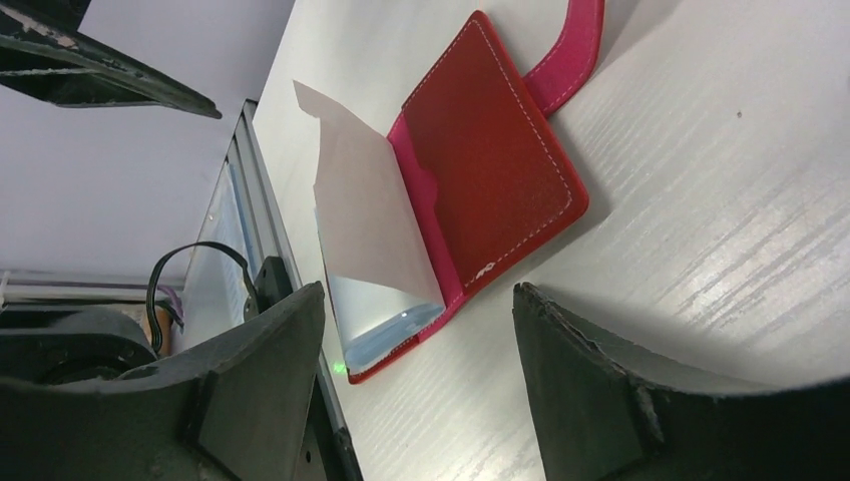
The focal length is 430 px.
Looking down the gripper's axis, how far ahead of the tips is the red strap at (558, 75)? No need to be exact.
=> 6 centimeters.
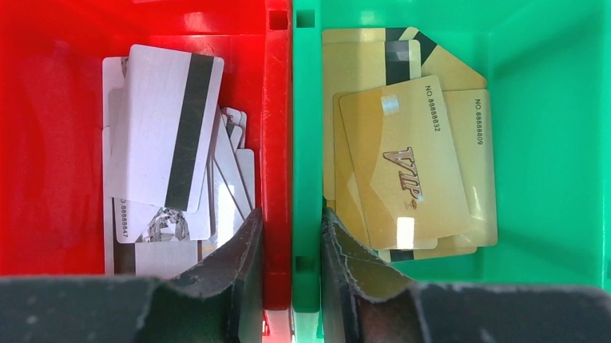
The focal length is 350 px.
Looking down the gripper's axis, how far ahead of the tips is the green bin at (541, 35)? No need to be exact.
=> 6 centimeters.
